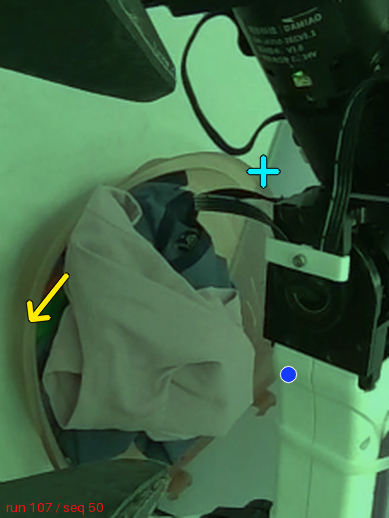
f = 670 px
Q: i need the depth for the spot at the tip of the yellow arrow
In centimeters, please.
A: ~62.3 cm
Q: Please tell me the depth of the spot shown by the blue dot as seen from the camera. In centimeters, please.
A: ~31.5 cm
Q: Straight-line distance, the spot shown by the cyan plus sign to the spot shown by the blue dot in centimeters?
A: ~75.7 cm
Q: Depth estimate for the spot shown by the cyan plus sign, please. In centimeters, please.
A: ~104.5 cm
